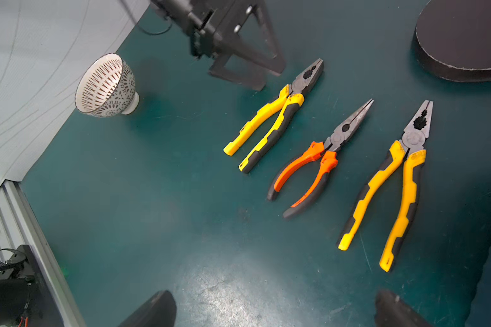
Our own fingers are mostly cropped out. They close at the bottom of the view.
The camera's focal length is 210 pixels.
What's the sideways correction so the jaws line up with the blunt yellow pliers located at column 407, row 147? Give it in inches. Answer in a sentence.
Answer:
Measured sideways from the fingers, the position of the blunt yellow pliers located at column 407, row 147 is 5.6 in right.
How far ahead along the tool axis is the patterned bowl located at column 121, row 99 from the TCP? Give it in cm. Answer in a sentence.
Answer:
Ignoring sideways offset, the patterned bowl located at column 121, row 99 is ahead of the fingertips along the gripper's axis by 33.7 cm.
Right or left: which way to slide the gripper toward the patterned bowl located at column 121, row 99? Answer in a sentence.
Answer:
To line up with the patterned bowl located at column 121, row 99, the gripper must shift left.
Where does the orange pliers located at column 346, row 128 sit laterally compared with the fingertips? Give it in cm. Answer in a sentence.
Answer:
Centering the tool tip on the orange pliers located at column 346, row 128 calls for a sideways translation of 8.9 cm right.
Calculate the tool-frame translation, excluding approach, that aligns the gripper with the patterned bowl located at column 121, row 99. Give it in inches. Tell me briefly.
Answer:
Go 10.6 in left and 1.8 in up.
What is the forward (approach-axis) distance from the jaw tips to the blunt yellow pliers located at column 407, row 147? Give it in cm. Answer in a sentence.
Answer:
The fingertips would draw even with the blunt yellow pliers located at column 407, row 147 after a forward move of 16.1 cm.
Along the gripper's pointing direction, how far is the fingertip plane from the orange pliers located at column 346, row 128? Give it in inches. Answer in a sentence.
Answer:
Moving straight along its axis, the tool tip reaches the level of the orange pliers located at column 346, row 128 after 8.0 in.
